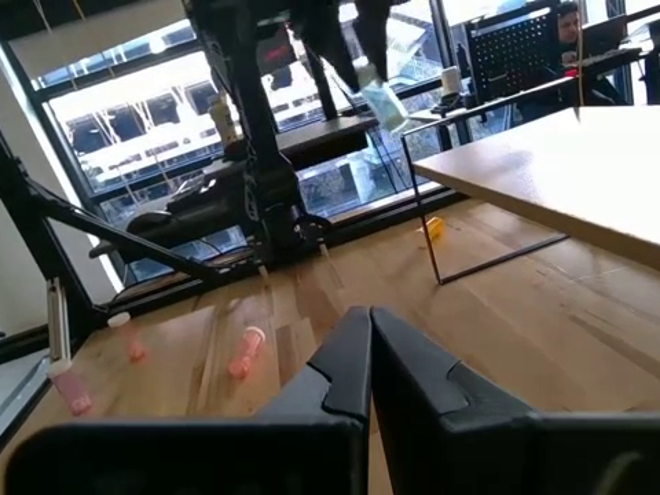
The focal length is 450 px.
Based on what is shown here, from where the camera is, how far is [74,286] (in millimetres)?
718

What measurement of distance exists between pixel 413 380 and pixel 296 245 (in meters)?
0.69

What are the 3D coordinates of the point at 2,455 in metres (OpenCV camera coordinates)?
(-0.346, 0.220, 0.469)

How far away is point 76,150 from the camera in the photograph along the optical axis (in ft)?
10.77

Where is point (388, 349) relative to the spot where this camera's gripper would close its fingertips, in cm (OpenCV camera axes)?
(0.0, 0.0, -2.6)

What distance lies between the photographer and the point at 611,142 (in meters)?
0.34

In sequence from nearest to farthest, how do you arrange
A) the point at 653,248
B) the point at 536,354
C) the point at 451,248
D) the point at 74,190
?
the point at 653,248 < the point at 536,354 < the point at 451,248 < the point at 74,190

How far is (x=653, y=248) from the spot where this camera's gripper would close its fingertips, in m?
0.15

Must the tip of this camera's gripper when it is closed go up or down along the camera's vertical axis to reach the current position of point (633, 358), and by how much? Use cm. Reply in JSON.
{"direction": "down", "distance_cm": 6.5}

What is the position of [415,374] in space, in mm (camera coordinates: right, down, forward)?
(14, 20, 72)

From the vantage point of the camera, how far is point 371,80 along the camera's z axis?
0.43 m

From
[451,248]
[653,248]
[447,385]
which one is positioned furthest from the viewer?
[451,248]

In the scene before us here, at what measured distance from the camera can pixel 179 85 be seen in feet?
10.69

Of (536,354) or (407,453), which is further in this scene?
(536,354)

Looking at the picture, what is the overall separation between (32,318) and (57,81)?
5.418 feet

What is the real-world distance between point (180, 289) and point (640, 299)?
25.28 inches

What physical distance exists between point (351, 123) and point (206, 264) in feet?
2.02

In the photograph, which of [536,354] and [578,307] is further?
[578,307]

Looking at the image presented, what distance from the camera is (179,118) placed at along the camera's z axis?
3324mm

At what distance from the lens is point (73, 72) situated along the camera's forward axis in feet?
10.27

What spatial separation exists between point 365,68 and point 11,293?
3.35 m

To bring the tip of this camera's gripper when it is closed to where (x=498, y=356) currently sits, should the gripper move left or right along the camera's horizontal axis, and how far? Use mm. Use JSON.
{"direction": "right", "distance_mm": 134}

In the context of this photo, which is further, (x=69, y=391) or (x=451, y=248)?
(x=451, y=248)

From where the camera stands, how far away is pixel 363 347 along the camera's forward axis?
0.08 metres

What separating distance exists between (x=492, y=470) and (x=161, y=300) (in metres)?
0.77

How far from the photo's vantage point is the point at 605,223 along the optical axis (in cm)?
21.7

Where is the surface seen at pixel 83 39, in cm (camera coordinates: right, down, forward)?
(-170.7, -143.9, 308.3)
